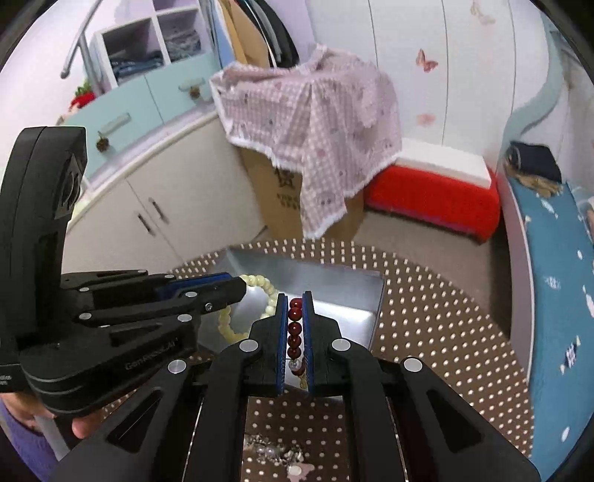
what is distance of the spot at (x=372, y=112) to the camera 824 mm
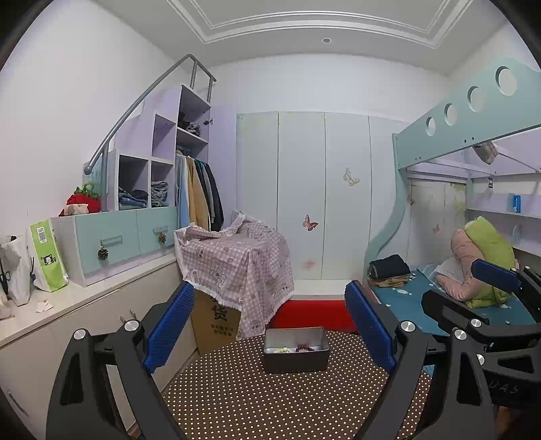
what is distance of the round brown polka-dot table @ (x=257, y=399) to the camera 308 mm
